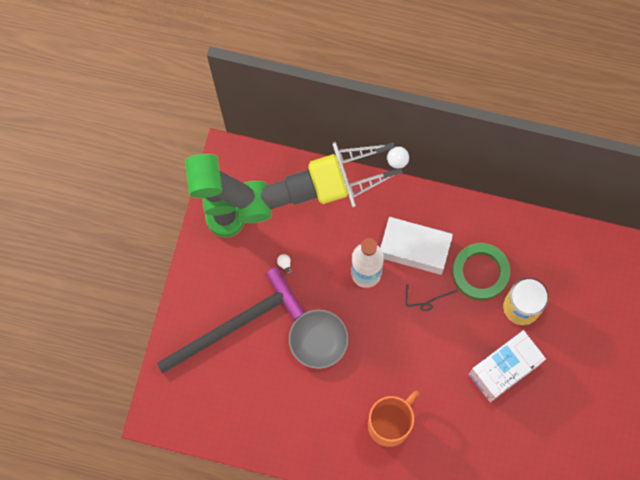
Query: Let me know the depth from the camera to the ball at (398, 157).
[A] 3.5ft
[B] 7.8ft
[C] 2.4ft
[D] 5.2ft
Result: B
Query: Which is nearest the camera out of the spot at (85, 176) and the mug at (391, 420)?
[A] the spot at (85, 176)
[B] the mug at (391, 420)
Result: B
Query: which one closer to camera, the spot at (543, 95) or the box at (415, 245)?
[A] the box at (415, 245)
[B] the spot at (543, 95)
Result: A
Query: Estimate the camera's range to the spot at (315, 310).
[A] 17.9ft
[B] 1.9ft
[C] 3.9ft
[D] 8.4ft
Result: D
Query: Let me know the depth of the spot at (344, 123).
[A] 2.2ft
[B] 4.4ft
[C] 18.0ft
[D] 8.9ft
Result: D
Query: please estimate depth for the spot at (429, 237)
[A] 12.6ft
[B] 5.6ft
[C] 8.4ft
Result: C
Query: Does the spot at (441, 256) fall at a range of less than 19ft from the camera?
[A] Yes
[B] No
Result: A
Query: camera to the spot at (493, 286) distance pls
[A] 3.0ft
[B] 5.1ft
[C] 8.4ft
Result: C
